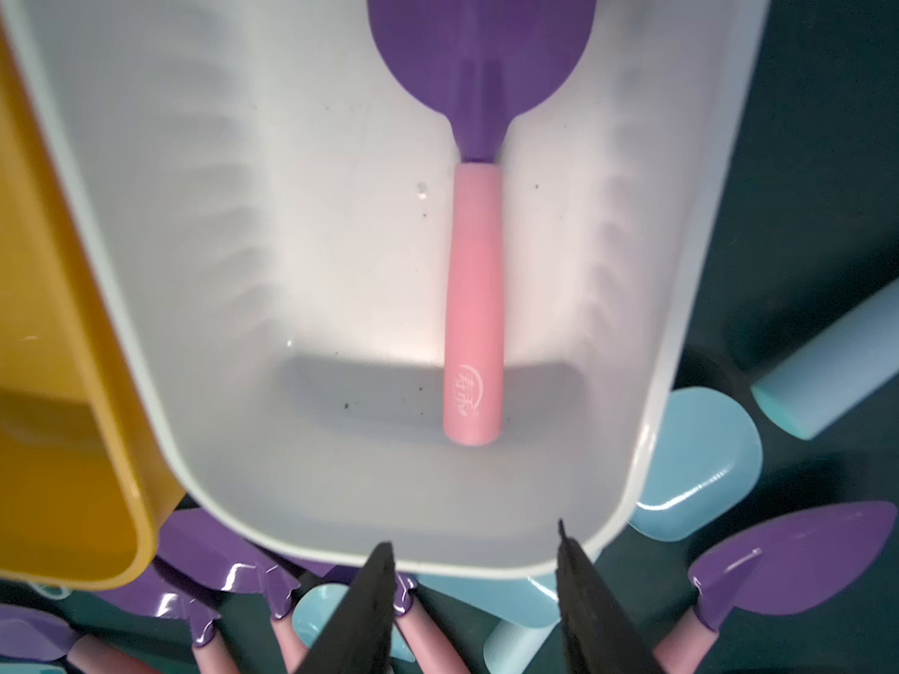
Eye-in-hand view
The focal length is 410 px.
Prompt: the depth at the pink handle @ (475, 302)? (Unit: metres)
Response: 0.152 m

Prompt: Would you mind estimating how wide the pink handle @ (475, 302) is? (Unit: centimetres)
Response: 2.2 cm

